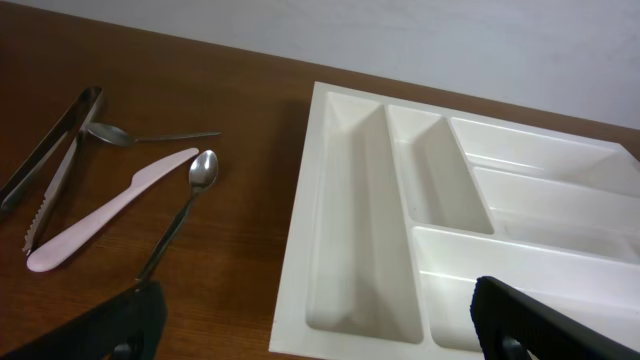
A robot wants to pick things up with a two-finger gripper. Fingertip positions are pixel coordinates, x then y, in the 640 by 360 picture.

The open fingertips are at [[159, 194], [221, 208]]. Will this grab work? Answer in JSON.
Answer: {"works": false, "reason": "misses"}

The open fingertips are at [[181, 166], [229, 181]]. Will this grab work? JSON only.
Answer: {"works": true}

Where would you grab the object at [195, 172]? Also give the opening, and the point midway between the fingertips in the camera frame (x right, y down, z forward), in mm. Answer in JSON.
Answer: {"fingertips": [[185, 167], [224, 183]], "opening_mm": 44, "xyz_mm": [-114, -6, 317]}

